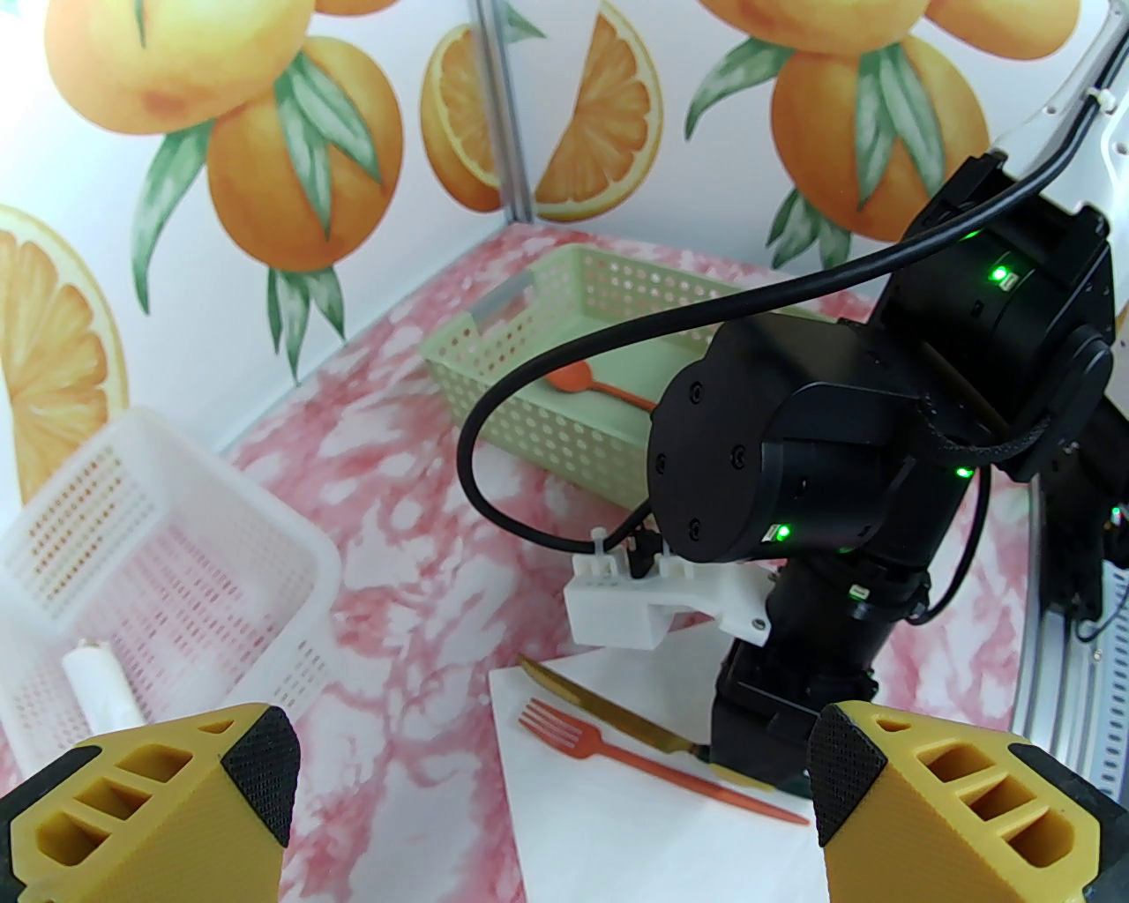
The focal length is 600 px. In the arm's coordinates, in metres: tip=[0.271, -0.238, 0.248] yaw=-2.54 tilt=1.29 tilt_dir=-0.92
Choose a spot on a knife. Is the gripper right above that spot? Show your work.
Knife: at (604, 706)
Going straight down, the gripper lands at: (597, 866)
Offset right in the image ≈ 0.011 m
Offset up in the image ≈ 0.097 m
Image right, in the arm's axes = (cos(yaw), sin(yaw)) = (cos(-2.54), sin(-2.54)) = (-0.824, -0.566)
Image up, in the arm's axes = (-sin(yaw), cos(yaw)) = (0.566, -0.824)
Move = offset right × image right + offset up × image up = 0.011 × (-0.824, -0.566) + 0.097 × (0.566, -0.824) = (0.046, -0.086) m
Target = tip + move = (0.271, -0.238) + (0.046, -0.086) = (0.317, -0.324) m
Length of the move = √(0.046² + (-0.086)²) = 0.098 m
Lined up (within 0.02 m)? 0.098 ≥ 0.02, so no
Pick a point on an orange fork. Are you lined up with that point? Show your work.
Orange fork: at (633, 762)
Going straight down, the gripper lands at: (597, 866)
Offset right in the image ≈ 0.025 m
Offset up in the image ≈ 0.061 m
Image right, in the arm's axes = (cos(yaw), sin(yaw)) = (cos(-2.54), sin(-2.54)) = (-0.824, -0.566)
Image up, in the arm's axes = (-sin(yaw), cos(yaw)) = (0.566, -0.824)
Move = offset right × image right + offset up × image up = 0.025 × (-0.824, -0.566) + 0.061 × (0.566, -0.824) = (0.014, -0.064) m
Target = tip + move = (0.271, -0.238) + (0.014, -0.064) = (0.285, -0.302) m
Length of the move = √(0.014² + (-0.064)²) = 0.066 m
Lined up (within 0.02 m)? 0.066 ≥ 0.02, so no
